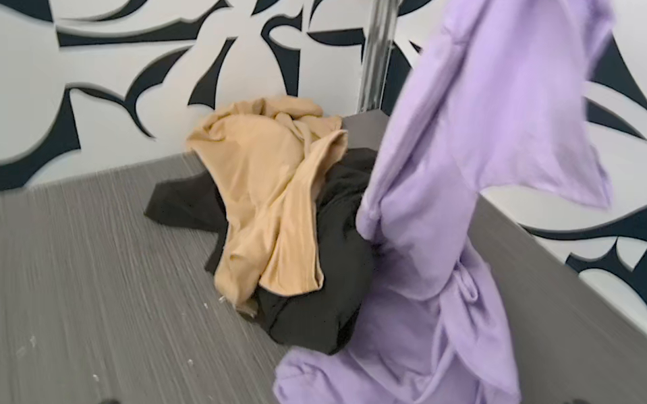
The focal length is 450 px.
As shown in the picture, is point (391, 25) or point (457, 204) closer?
point (457, 204)

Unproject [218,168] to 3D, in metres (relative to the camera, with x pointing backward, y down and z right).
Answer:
(-0.575, -0.041, -0.130)

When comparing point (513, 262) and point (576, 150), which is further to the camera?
point (513, 262)

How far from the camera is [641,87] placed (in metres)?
0.447

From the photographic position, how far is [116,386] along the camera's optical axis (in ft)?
1.271

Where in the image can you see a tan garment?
(274, 202)

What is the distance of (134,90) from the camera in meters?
0.625

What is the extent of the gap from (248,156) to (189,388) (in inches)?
10.84

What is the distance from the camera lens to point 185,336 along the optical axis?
42.5 centimetres

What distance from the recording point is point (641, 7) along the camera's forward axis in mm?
425

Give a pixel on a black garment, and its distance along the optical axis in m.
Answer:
(316, 307), 0.354 m

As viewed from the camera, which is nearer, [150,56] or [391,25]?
[150,56]

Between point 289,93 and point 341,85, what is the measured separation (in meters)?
0.102

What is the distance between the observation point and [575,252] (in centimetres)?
55.5

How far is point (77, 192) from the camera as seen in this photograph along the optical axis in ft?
1.818

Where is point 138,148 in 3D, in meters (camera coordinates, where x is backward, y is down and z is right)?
(-0.675, -0.076, -0.268)

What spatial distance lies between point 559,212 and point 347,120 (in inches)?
13.49

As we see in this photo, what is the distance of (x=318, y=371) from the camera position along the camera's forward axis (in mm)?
400

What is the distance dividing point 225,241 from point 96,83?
0.279m
